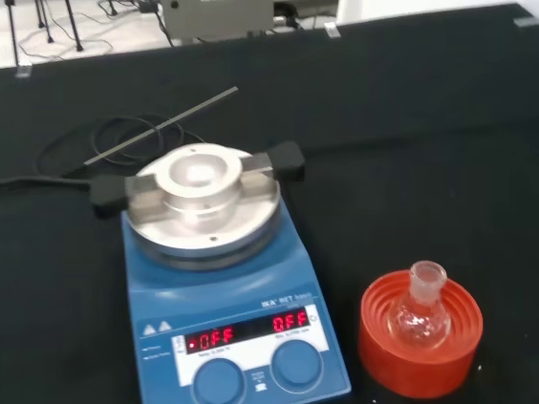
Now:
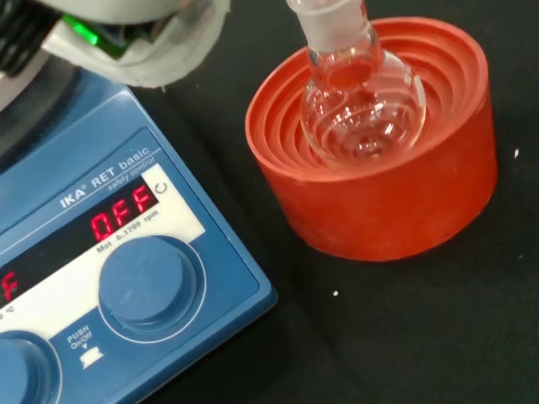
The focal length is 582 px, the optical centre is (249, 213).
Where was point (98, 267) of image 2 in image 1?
[275, 346]
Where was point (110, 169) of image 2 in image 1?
[290, 296]
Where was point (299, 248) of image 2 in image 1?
[361, 369]
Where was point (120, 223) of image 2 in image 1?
[288, 327]
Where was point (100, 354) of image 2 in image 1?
[265, 388]
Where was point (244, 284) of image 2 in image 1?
[339, 383]
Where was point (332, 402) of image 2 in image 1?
out of view
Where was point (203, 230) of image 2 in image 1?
[327, 348]
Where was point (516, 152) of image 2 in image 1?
[479, 367]
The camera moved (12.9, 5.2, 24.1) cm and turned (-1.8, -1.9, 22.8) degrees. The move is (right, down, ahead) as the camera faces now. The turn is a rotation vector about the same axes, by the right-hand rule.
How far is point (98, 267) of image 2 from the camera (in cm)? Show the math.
In image 1: (275, 346)
Lens distortion: small
Without the rotation = (275, 346) rotated by (1.8, 1.9, -22.8) degrees = (339, 304)
Disparity in x = 339 − 98 = 241 px
Pixels from centre = 339 − 249 = 90 px
Depth = (focal length × move right − pixels from centre × move ahead) / disparity = (582 × 12.9 − 90 × 24.1) / 241 = (7507.8 − 2169) / 241 = 5338.8 / 241 = 22.2 cm
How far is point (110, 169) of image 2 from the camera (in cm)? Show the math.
In image 1: (290, 296)
Lens distortion: small
Without the rotation = (290, 296) rotated by (1.8, 1.9, -22.8) degrees = (334, 252)
Disparity in x = 334 − 110 = 224 px
Pixels from centre = 334 − 249 = 85 px
Depth = (focal length × move right − pixels from centre × move ahead) / disparity = (582 × 12.9 − 85 × 24.1) / 224 = (7507.8 − 2048.5) / 224 = 5459.3 / 224 = 24.4 cm
